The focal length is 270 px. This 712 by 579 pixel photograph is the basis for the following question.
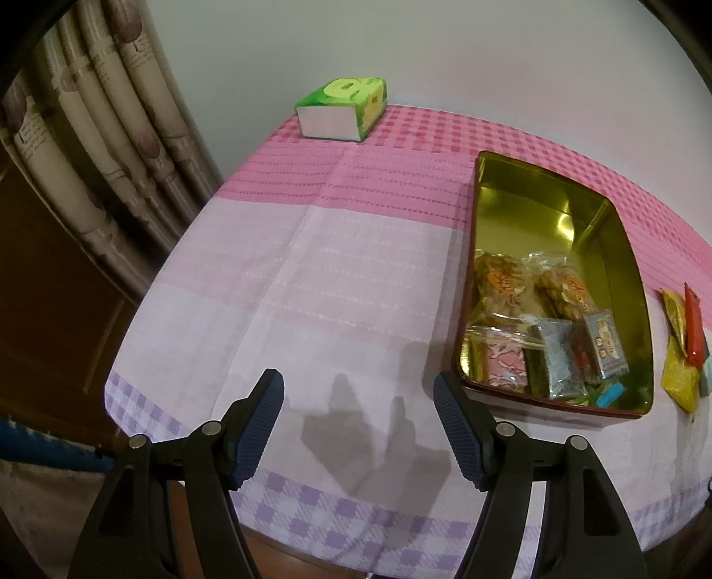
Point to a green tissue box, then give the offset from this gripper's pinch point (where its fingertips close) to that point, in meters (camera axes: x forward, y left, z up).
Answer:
(342,109), offset (0.157, 0.017, 0.280)

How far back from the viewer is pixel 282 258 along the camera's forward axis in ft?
0.784

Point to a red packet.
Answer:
(693, 325)

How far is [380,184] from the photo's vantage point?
0.910ft

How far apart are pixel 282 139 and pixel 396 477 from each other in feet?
1.424

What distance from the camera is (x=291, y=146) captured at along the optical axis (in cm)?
33.7

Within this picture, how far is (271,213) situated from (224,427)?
24.4 centimetres

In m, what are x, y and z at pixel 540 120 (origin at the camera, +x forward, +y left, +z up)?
(0.308, -0.311, 0.305)

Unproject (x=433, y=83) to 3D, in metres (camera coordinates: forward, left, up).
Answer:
(0.335, -0.127, 0.360)

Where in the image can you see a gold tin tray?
(618, 249)

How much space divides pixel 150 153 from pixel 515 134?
2.536 feet

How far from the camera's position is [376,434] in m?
0.164

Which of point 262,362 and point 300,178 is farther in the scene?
point 300,178

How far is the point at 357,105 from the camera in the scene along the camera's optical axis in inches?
10.98

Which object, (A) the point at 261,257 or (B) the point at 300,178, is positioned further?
(B) the point at 300,178

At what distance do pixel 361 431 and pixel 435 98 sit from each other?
48.7cm

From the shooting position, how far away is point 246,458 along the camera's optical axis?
0.221 feet

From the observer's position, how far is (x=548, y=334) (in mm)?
154

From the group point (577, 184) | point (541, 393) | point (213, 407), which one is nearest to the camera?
point (541, 393)

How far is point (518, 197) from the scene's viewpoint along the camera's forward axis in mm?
252
